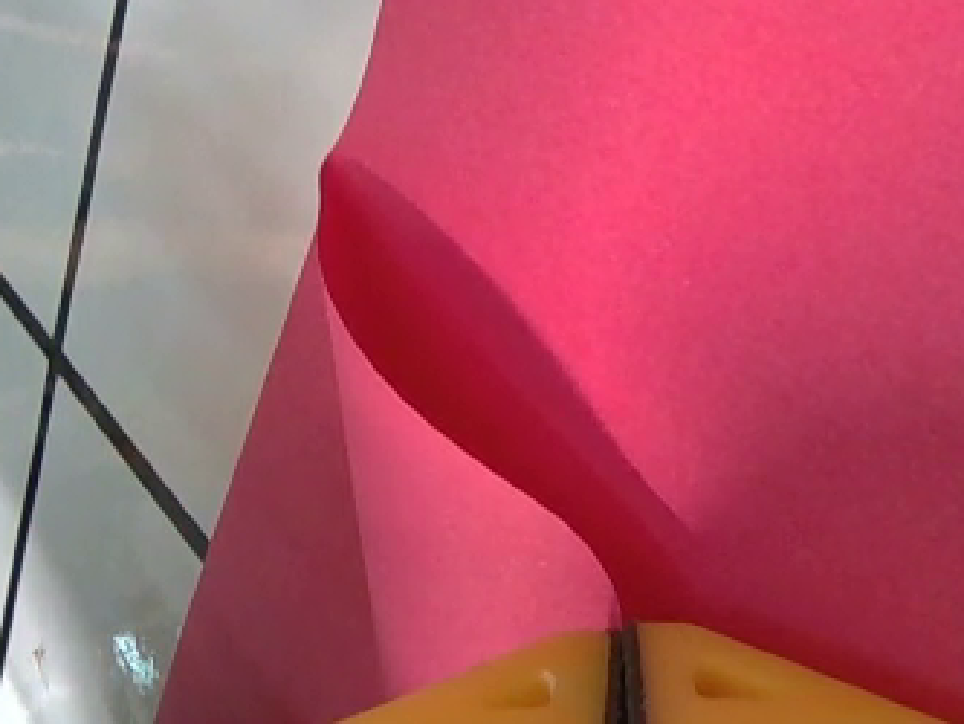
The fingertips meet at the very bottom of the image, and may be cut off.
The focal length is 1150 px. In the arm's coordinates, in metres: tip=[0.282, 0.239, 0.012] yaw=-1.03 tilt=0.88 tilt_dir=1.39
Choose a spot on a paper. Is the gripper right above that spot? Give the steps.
Paper: pixel (953, 53)
Spot straight below the gripper: (663, 677)
Offset right in the picture: about 0.029 m
Offset up in the picture: about 0.047 m
Picture right, in the arm's axes = (cos(yaw), sin(yaw)) = (cos(-1.03), sin(-1.03)) = (0.515, -0.857)
Picture up, in the arm's axes = (-sin(yaw), cos(yaw)) = (0.857, 0.515)
Move = offset right * picture right + offset up * picture up = 0.029 * (0.515, -0.857) + 0.047 * (0.857, 0.515) = (0.055, -0.001) m
Target = tip + move = (0.282, 0.239) + (0.055, -0.001) = (0.337, 0.238) m
Distance to move = sqrt(0.055^2 + (-0.001)^2) = 0.055 m
Lined up (within 0.02 m)? 0.055 >= 0.02, so no
